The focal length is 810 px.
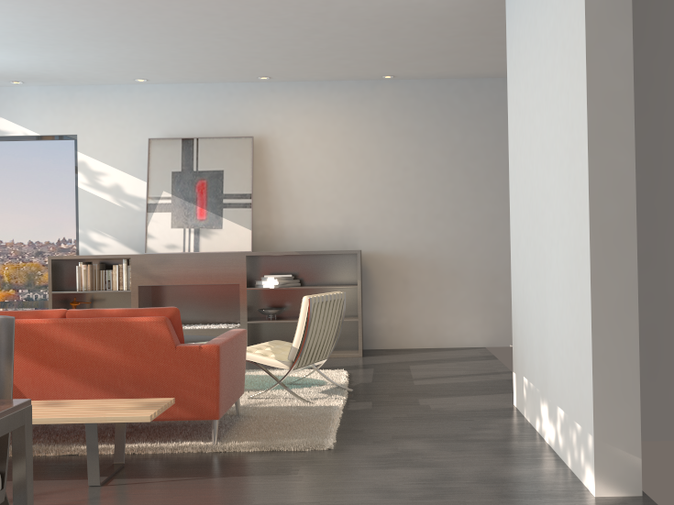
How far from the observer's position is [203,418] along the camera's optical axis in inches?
189

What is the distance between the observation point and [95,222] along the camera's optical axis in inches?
380

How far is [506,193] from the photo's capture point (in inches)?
370

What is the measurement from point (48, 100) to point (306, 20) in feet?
13.5

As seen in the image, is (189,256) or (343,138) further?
(343,138)

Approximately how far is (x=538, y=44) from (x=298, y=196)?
5.06m

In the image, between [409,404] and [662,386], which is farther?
[409,404]

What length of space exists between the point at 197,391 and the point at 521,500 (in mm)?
1997

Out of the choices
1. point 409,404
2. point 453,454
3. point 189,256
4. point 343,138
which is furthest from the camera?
point 343,138

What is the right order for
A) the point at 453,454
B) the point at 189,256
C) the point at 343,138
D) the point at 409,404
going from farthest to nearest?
the point at 343,138
the point at 189,256
the point at 409,404
the point at 453,454

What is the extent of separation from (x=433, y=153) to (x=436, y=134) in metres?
0.23

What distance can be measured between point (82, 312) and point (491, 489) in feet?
8.32

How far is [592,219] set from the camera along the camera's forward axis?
371 cm

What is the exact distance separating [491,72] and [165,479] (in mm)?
6415

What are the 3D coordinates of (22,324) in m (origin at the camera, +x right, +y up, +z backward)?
(-1.79, -0.41, -4.74)

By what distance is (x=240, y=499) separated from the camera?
12.7 ft

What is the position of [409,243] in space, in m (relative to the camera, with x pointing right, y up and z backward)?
(0.85, 0.11, -9.47)

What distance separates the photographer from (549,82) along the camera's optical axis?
4498mm

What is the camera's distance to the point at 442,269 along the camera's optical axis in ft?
31.0

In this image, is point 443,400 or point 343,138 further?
point 343,138

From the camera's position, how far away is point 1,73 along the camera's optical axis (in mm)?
8996

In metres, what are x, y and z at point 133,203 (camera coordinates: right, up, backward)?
(-2.37, 0.58, -9.63)

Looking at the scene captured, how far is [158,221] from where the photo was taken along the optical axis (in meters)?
9.30
